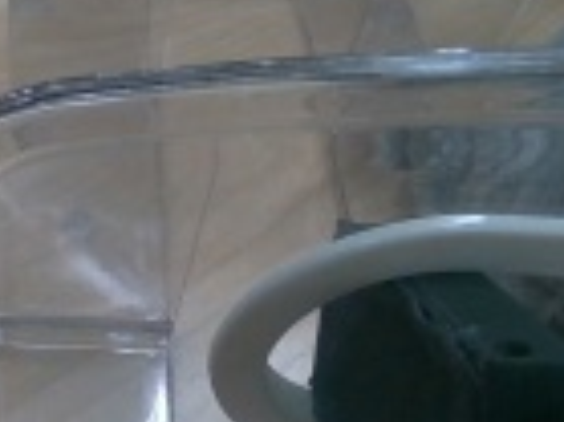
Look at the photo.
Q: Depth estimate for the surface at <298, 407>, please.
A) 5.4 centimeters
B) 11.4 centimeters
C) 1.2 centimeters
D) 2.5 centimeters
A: B) 11.4 centimeters
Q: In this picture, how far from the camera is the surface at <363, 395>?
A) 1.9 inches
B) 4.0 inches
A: B) 4.0 inches
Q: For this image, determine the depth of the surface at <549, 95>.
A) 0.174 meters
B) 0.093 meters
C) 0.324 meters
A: B) 0.093 meters
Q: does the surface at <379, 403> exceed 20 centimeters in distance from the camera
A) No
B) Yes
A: A) No
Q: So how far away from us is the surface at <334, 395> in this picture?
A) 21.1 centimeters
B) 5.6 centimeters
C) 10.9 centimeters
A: C) 10.9 centimeters
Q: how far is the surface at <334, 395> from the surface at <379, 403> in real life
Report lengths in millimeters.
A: 12 millimeters
